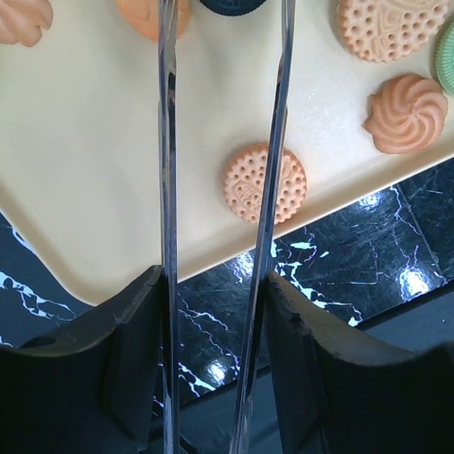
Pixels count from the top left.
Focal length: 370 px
Q1. Keeping the round dotted cookie near (381, 30) where it is, which way must the tray near (58, 144) be moved to reach it, right or left?
A1. right

Q2. are the fingers sitting to the right of the orange swirl cookie near (406, 122)? True or false?
A2. false

Q3. Down or up: in the picture, where is the round dotted cookie near (381, 30) compared with the orange swirl cookie near (406, 122)?
A3. up

Q4. Measured from the round dotted cookie near (381, 30), is the tray near (58, 144) up or down in the camera frame?
A4. down

